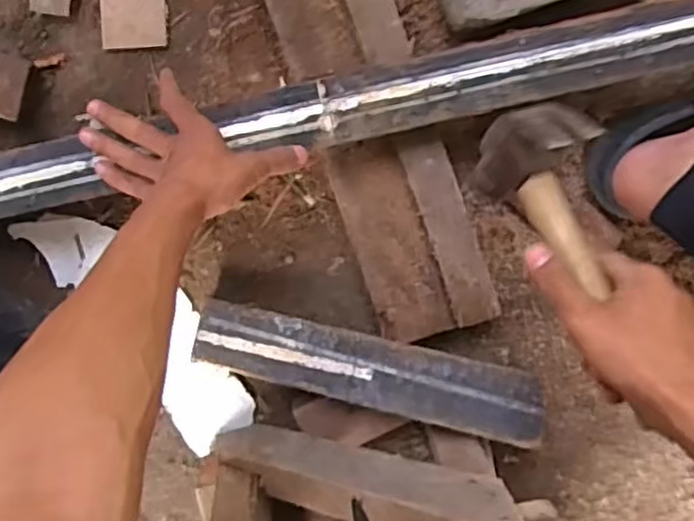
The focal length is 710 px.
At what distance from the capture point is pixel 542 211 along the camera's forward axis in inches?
20.15

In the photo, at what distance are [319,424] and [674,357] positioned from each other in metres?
0.333

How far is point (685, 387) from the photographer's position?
41.9 centimetres

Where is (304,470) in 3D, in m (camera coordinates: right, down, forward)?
(-0.038, 0.172, 0.616)

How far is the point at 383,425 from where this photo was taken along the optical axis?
0.681 metres

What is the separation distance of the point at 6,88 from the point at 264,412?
0.389m

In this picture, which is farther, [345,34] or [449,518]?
[345,34]

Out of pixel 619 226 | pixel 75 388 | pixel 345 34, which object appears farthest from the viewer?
pixel 619 226

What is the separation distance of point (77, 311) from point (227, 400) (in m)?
0.383

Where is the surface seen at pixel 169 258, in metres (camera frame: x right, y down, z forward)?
(-0.109, -0.001, 0.426)

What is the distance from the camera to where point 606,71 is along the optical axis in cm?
56.8

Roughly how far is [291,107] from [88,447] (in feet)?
1.114

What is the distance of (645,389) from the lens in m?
0.432

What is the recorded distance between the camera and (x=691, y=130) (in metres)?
0.616

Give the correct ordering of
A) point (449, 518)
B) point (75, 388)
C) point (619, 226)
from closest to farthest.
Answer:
point (75, 388)
point (449, 518)
point (619, 226)

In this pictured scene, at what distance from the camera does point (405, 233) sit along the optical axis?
0.634 metres

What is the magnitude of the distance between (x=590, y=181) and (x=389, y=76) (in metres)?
0.225

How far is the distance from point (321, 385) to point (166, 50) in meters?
0.327

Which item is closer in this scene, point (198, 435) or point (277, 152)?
point (277, 152)

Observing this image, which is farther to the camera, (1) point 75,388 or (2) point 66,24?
(2) point 66,24

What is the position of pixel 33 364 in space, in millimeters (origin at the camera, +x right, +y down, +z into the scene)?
(-143, 47, 314)

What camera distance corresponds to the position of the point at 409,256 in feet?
2.106

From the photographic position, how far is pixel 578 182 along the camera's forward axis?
679 mm
